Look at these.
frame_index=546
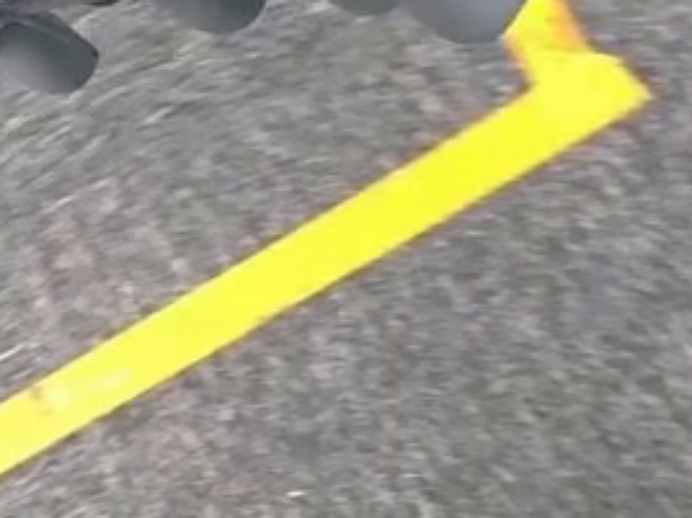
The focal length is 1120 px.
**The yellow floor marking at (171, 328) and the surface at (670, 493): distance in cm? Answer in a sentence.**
Between the yellow floor marking at (171, 328) and the surface at (670, 493), the distance is 17.8 cm.

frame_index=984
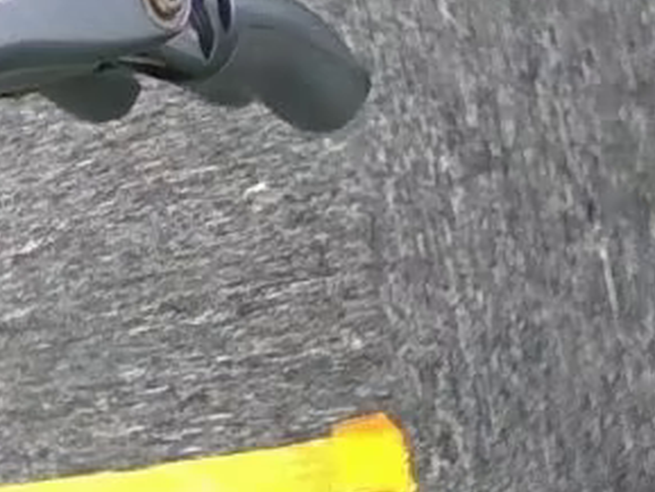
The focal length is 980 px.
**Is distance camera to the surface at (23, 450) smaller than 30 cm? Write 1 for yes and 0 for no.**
0

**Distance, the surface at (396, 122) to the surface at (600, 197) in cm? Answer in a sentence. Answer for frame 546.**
A straight line from the surface at (396, 122) to the surface at (600, 197) would be 7.7 cm long.

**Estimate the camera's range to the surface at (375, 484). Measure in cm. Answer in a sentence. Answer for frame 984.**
Looking through the camera, the surface at (375, 484) is about 37.4 cm away.

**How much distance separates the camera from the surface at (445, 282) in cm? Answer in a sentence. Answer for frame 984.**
The picture puts the surface at (445, 282) at a depth of 39.3 cm.

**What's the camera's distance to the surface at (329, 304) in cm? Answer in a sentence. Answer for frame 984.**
The depth of the surface at (329, 304) is 39.2 cm.

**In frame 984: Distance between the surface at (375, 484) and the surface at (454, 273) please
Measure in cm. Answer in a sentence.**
The surface at (375, 484) and the surface at (454, 273) sit about 8.6 cm from each other.

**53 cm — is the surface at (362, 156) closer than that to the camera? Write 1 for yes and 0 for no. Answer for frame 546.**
1

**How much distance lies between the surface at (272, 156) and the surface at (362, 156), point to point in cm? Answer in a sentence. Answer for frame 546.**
Measured in 3D, the distance from the surface at (272, 156) to the surface at (362, 156) is 3.4 cm.

